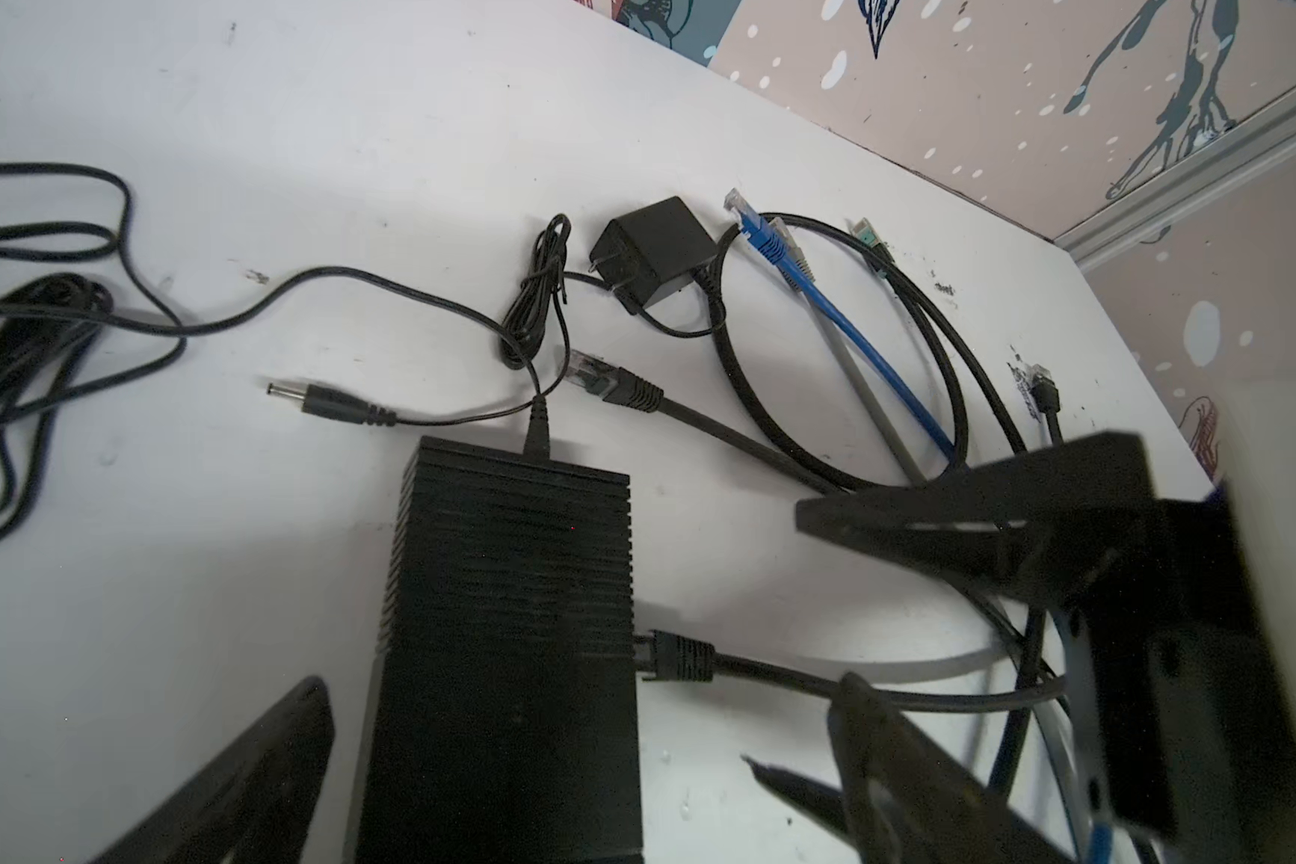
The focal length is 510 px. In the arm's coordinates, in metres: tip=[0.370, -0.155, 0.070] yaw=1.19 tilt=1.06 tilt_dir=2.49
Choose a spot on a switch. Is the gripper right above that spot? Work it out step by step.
Switch: at (508, 631)
Going straight down, the gripper lands at: (513, 707)
Error right in the image ≈ -0.002 m
Error up in the image ≈ 0.015 m
Image right, in the arm's axes = (cos(yaw), sin(yaw)) = (cos(1.19), sin(1.19)) = (0.372, 0.928)
Image up, in the arm's axes = (-sin(yaw), cos(yaw)) = (-0.928, 0.372)
Move = error right * image right + error up * image up = -0.002 * (0.372, 0.928) + 0.015 * (-0.928, 0.372) = (-0.015, 0.004) m
Target = tip + move = (0.370, -0.155) + (-0.015, 0.004) = (0.355, -0.151) m
Length of the move = sqrt((-0.015)^2 + 0.004^2) = 0.016 m
Lined up (within 0.02 m)? 0.016 < 0.02, so yes
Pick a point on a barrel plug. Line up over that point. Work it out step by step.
Barrel plug: at (329, 402)
Going straight down, the gripper lands at: (513, 707)
Error right in the image ≈ -0.056 m
Error up in the image ≈ 0.076 m
Image right, in the arm's axes = (cos(yaw), sin(yaw)) = (cos(1.19), sin(1.19)) = (0.372, 0.928)
Image up, in the arm's axes = (-sin(yaw), cos(yaw)) = (-0.928, 0.372)
Move = error right * image right + error up * image up = -0.056 * (0.372, 0.928) + 0.076 * (-0.928, 0.372) = (-0.091, -0.024) m
Target = tip + move = (0.370, -0.155) + (-0.091, -0.024) = (0.279, -0.179) m
Length of the move = sqrt((-0.091)^2 + (-0.024)^2) = 0.094 m
Lined up to begin with (within 0.02 m)? 0.094 >= 0.02, so no
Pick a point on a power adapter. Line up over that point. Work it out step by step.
Power adapter: at (656, 250)
Going straight down, the gripper lands at: (513, 707)
Error right in the image ≈ 0.054 m
Error up in the image ≈ 0.162 m
Image right, in the arm's axes = (cos(yaw), sin(yaw)) = (cos(1.19), sin(1.19)) = (0.372, 0.928)
Image up, in the arm's axes = (-sin(yaw), cos(yaw)) = (-0.928, 0.372)
Move = error right * image right + error up * image up = 0.054 * (0.372, 0.928) + 0.162 * (-0.928, 0.372) = (-0.130, 0.110) m
Target = tip + move = (0.370, -0.155) + (-0.130, 0.110) = (0.240, -0.045) m
Length of the move = sqrt((-0.130)^2 + 0.110^2) = 0.170 m
Lined up to begin with (within 0.02 m)? 0.170 >= 0.02, so no
